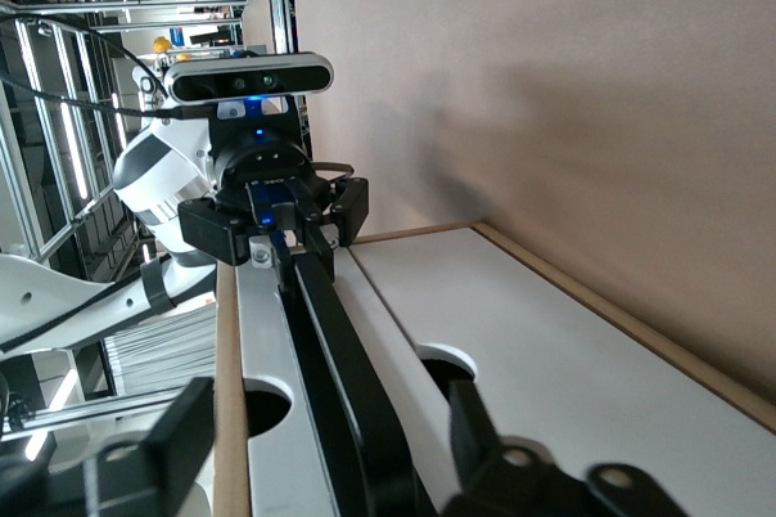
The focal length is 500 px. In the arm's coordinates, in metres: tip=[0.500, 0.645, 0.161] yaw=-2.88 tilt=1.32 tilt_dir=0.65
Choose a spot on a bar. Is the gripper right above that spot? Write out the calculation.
Bar: pixel (326, 332)
Where the gripper would land: (720, 308)
Offset right in the picture ≈ -0.023 m
Offset up in the picture ≈ 0.008 m, after correcting for the viewing angle (in raw pixels, the point is below the landing spot)
Picture right, in the arm's axes = (cos(yaw), sin(yaw)) = (cos(-2.88), sin(-2.88)) = (-0.966, -0.259)
Picture up, in the arm's axes = (-sin(yaw), cos(yaw)) = (0.259, -0.966)
Move = offset right · picture right + offset up · picture up = -0.023 · (-0.966, -0.259) + 0.008 · (0.259, -0.966) = (0.024, -0.002) m
New position = tip + move = (0.500, 0.645) + (0.024, -0.002) = (0.524, 0.643) m
Distance to move = √(0.024² + (-0.002)²) = 0.024 m
Lined up (within 0.02 m)? 0.024 ≥ 0.02, so no
